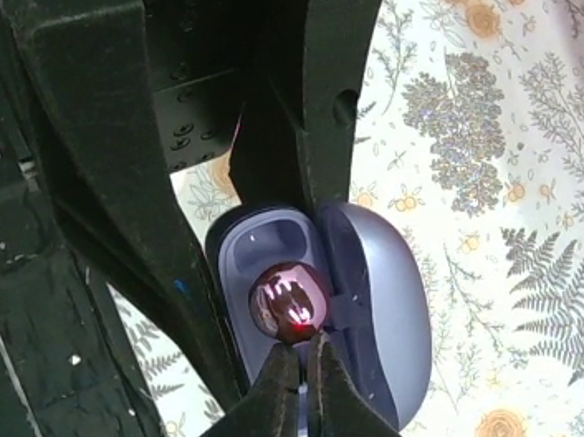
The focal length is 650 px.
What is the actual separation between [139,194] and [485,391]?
0.423 metres

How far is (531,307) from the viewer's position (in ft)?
1.691

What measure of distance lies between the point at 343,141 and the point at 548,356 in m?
0.419

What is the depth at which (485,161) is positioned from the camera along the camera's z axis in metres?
0.522

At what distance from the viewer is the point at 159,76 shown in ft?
0.527

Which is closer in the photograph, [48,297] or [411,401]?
[411,401]

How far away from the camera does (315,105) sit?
158 mm

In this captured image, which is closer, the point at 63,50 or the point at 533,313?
the point at 63,50

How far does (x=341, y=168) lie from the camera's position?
0.169 metres

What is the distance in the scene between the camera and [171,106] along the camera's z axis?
0.176m

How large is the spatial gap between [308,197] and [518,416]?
412mm

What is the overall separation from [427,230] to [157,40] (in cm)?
38.3

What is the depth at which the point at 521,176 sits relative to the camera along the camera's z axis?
52.8 centimetres

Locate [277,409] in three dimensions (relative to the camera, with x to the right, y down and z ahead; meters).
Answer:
(-0.002, 0.030, 0.099)

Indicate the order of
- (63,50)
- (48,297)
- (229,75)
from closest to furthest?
(63,50) → (229,75) → (48,297)

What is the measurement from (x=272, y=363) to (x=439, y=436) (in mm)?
402

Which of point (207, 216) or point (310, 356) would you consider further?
point (207, 216)

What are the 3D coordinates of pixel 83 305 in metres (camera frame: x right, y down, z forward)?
(-0.142, 0.060, 0.445)

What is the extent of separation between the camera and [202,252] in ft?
0.527

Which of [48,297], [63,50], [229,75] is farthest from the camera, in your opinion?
[48,297]

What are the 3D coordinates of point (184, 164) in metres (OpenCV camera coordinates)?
(-0.034, -0.017, 0.210)

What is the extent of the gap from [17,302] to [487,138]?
372 mm

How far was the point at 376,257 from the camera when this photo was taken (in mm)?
146
